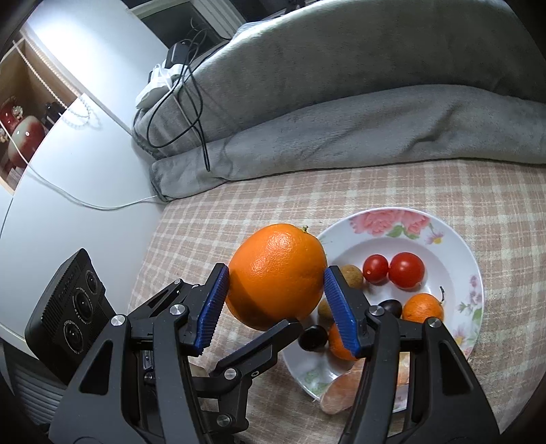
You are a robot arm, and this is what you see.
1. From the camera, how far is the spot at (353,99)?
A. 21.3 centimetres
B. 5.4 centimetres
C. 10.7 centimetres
A
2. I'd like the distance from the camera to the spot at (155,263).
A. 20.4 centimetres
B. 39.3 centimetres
B
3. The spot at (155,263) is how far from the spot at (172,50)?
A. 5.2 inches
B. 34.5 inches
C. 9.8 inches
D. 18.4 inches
D
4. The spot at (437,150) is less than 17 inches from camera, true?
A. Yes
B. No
A
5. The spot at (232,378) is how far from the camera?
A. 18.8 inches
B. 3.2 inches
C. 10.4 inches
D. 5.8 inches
B
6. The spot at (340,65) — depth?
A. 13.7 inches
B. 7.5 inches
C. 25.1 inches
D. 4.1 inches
B
